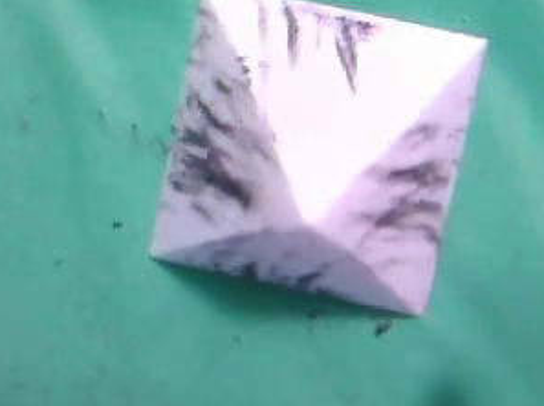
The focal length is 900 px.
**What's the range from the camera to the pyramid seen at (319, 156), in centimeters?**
19 cm

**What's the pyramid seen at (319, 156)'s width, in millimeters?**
60 mm

